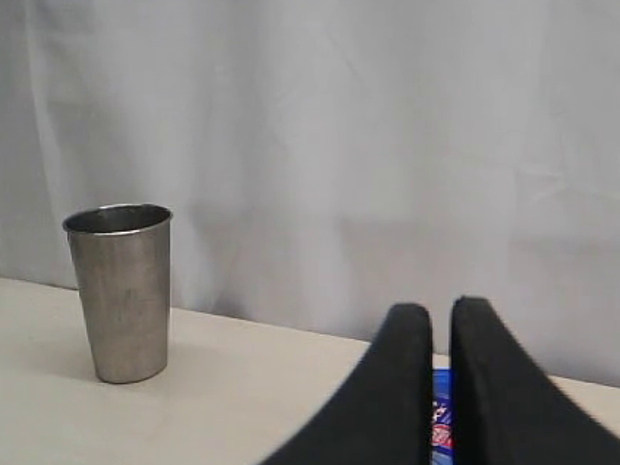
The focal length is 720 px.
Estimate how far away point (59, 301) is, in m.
0.854
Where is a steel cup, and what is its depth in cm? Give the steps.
Pixel: (122, 291)
Opposite edges: (117, 206), (117, 383)
Size in pixels = 383 - 206 = 177 px
Physical size: about 16.7 cm
Depth = focal length * physical size / size in pixels = 720 * 16.7 / 177 = 67.9 cm
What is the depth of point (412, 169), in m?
0.714
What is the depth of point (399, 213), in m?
0.731
